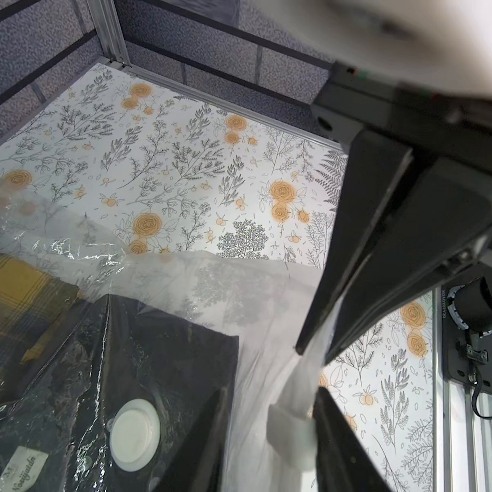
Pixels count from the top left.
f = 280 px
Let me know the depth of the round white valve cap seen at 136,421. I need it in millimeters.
261 mm, roughly.

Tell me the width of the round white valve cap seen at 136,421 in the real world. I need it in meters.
My estimate is 0.044 m.

